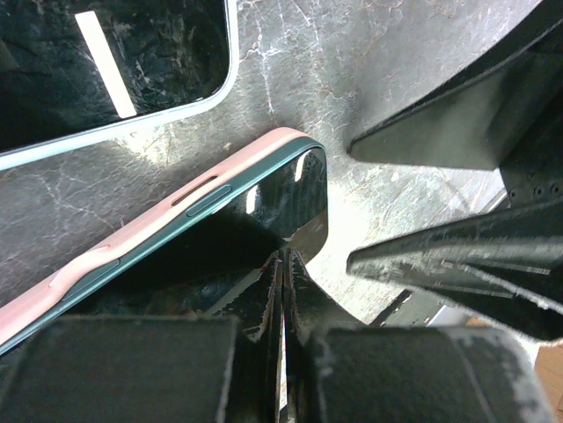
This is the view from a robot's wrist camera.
left or right from the gripper to the pink phone case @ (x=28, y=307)	left
